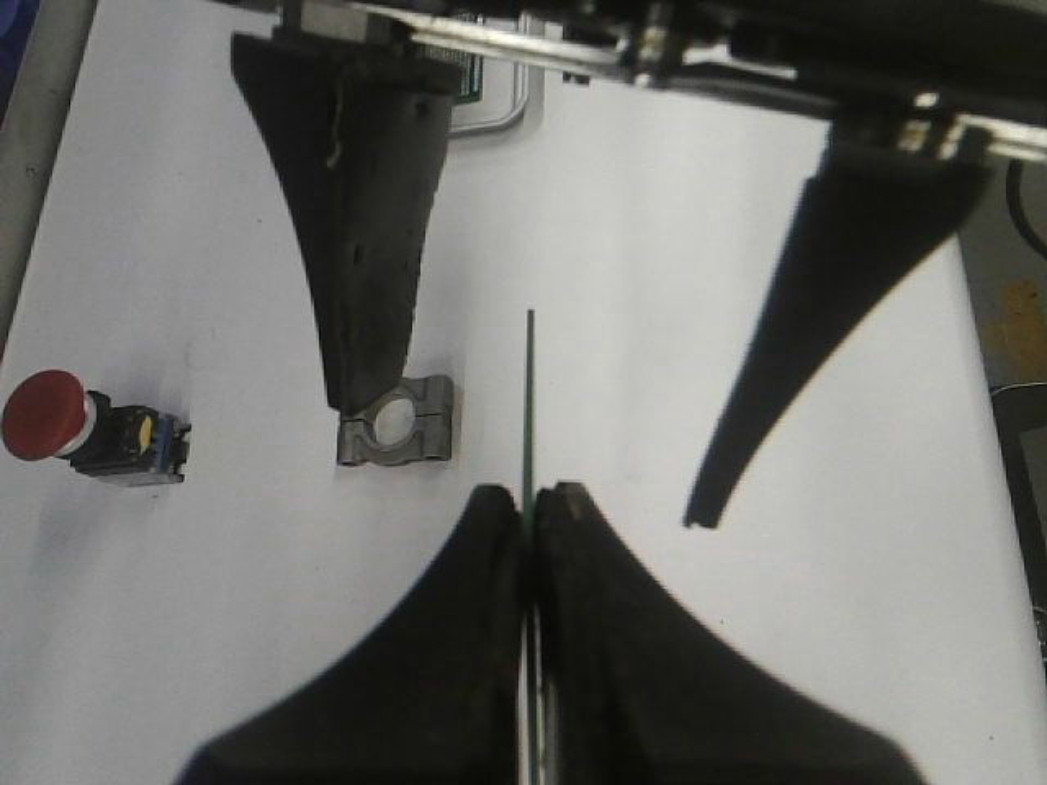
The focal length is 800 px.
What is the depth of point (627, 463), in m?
0.34
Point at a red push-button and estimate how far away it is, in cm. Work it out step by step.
Pixel: (44, 416)
Edges: (10, 449), (78, 381)
Size in pixels = √((78 - 10)² + (449 - 381)²) = 96 px
True size ≈ 3.8 cm
Distance = focal length · true size / size in pixels = 800 · 3.8 / 96 = 31.7 cm
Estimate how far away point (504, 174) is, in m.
0.41
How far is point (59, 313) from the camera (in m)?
0.45
